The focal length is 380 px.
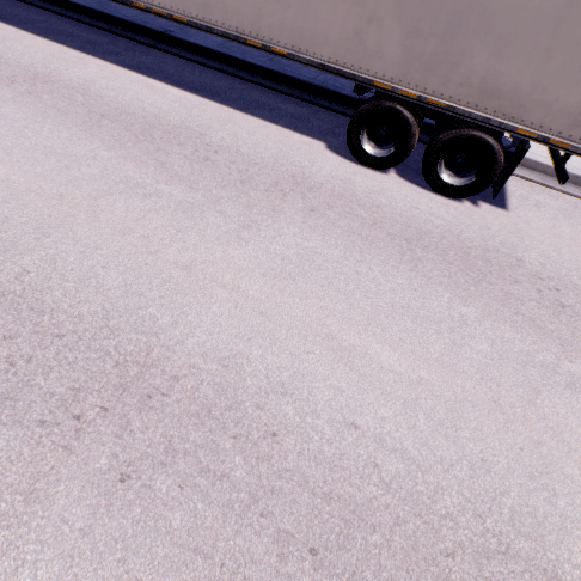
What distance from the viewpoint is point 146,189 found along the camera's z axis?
4637 mm

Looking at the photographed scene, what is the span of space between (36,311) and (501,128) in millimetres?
5997

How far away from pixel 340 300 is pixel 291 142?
3551 mm

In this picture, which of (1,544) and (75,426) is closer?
(1,544)

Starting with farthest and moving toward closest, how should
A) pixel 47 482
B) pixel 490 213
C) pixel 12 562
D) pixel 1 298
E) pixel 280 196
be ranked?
1. pixel 490 213
2. pixel 280 196
3. pixel 1 298
4. pixel 47 482
5. pixel 12 562

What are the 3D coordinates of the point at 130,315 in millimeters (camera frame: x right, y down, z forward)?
(-1439, 212, 3357)

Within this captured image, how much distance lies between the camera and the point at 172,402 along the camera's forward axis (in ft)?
9.63

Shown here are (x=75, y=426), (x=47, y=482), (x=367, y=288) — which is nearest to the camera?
(x=47, y=482)

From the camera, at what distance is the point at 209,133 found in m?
6.03

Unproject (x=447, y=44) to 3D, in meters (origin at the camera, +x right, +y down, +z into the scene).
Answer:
(2.03, -3.20, 4.90)

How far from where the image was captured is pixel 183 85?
7.16 meters

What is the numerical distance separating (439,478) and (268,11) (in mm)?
6127

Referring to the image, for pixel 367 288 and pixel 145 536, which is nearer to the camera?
pixel 145 536

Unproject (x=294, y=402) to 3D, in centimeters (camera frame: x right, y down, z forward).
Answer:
(2, 89, 319)

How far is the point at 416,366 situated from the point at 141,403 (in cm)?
246

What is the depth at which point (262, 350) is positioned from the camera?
3.44 metres

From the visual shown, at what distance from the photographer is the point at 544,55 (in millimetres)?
4668

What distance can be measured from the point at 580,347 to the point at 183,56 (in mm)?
8928

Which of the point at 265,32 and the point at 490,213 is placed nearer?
the point at 265,32

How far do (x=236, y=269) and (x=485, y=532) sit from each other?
294 cm

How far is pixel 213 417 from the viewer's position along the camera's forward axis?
9.63 feet

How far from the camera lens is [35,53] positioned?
6.75 meters

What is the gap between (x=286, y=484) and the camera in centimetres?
276
